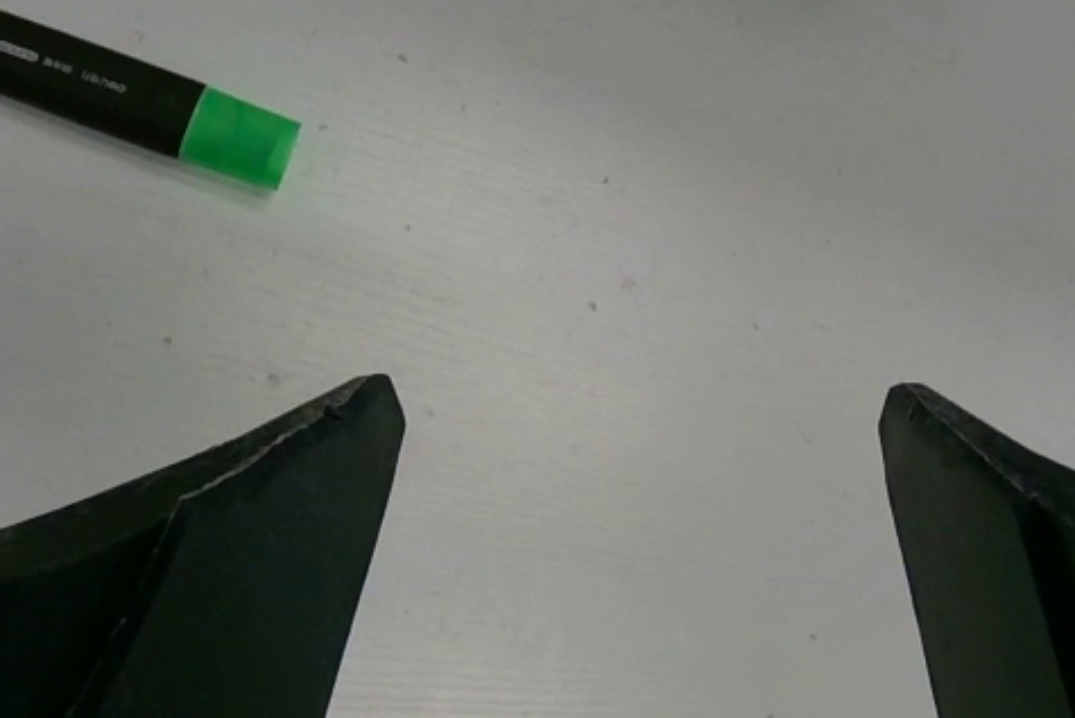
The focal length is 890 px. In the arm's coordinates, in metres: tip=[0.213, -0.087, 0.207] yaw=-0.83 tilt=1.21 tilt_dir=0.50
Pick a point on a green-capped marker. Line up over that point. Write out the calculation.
Green-capped marker: at (130, 100)
Going straight down, the gripper lands at: (360, 468)
Offset right in the image: about -0.086 m
Offset up in the image: about 0.110 m
Image right, in the arm's axes = (cos(yaw), sin(yaw)) = (cos(-0.83), sin(-0.83)) = (0.675, -0.738)
Image up, in the arm's axes = (-sin(yaw), cos(yaw)) = (0.738, 0.675)
Move = offset right * image right + offset up * image up = -0.086 * (0.675, -0.738) + 0.110 * (0.738, 0.675) = (0.023, 0.138) m
Target = tip + move = (0.213, -0.087) + (0.023, 0.138) = (0.236, 0.051) m
Length of the move = sqrt(0.023^2 + 0.138^2) = 0.140 m
Lined up before the move (within 0.02 m)? 0.140 >= 0.02, so no
